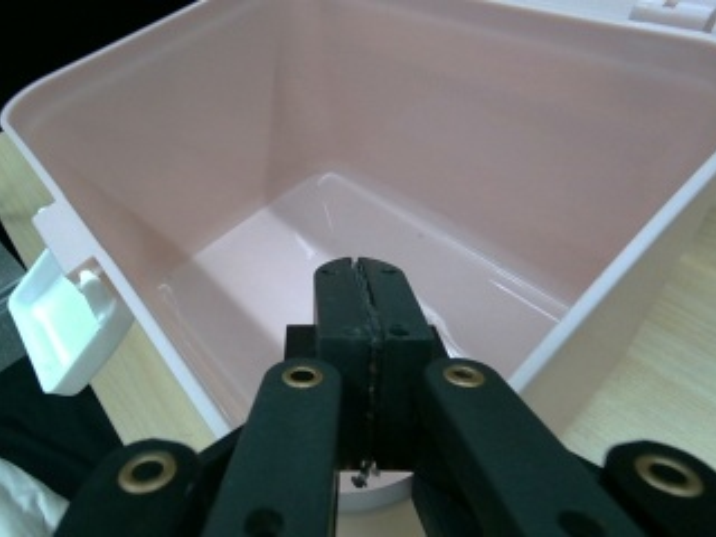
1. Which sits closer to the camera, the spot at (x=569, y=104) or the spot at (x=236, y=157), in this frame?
The spot at (x=569, y=104)
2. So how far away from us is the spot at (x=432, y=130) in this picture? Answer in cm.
Approximately 23.6 cm
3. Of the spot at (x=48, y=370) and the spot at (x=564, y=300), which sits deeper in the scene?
The spot at (x=564, y=300)
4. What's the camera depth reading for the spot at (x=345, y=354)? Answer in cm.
Approximately 7.9 cm
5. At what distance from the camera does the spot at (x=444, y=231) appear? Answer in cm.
Approximately 27.8 cm
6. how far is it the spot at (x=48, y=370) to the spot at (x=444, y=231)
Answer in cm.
Approximately 20.6 cm
